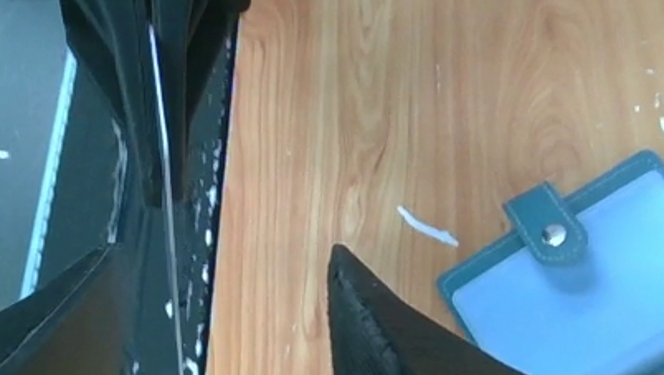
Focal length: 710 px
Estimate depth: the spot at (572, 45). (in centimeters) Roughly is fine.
34 cm.
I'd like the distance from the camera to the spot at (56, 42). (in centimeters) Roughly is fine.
48 cm.
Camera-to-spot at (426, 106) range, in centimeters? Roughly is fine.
35 cm.
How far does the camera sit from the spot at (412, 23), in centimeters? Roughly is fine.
38 cm.
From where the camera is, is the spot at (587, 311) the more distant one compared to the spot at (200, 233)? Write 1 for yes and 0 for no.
0
